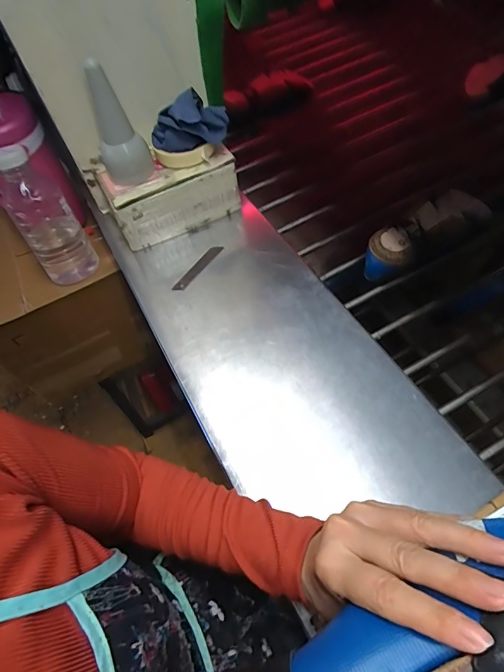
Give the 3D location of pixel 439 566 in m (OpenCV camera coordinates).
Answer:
(0.091, 0.112, 0.197)

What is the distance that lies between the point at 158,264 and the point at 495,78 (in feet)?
2.606

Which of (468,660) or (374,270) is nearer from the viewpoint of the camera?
(468,660)

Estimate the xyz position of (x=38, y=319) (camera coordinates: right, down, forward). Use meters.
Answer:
(-0.381, -0.029, 0.728)

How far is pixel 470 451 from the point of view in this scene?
0.431 m

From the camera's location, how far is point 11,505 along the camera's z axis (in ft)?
0.651

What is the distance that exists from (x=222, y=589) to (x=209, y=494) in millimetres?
118

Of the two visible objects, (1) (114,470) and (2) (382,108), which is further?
(2) (382,108)

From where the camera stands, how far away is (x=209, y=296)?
0.594 meters

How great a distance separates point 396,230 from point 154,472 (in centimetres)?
46.6

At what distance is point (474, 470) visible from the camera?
16.44 inches

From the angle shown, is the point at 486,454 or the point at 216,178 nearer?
the point at 486,454

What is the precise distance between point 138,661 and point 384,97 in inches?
40.31

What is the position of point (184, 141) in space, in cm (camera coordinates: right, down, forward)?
(-9.6, -27.5, 57.4)

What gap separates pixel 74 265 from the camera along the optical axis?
72.7 cm

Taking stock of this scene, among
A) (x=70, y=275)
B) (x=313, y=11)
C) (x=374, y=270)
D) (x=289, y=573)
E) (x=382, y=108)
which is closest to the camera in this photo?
(x=289, y=573)

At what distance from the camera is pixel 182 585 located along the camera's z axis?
37.4 centimetres

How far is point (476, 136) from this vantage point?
778mm

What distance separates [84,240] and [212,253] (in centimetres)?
24.9

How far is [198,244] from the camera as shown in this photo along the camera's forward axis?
67.8cm

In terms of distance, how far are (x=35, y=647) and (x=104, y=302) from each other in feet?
2.128

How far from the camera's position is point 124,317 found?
82.7 centimetres

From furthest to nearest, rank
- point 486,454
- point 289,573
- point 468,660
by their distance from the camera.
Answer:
point 486,454, point 289,573, point 468,660
